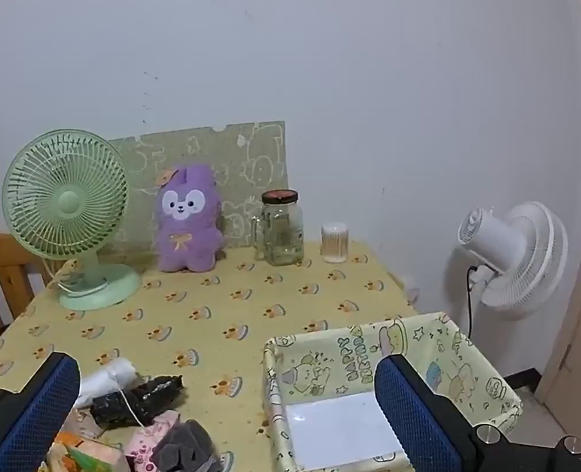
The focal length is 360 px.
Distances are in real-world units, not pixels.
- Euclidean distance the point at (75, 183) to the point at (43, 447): 0.50 meters
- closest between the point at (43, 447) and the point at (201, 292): The point at (43, 447)
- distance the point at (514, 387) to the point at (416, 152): 1.10 meters
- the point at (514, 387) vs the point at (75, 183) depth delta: 0.71 meters
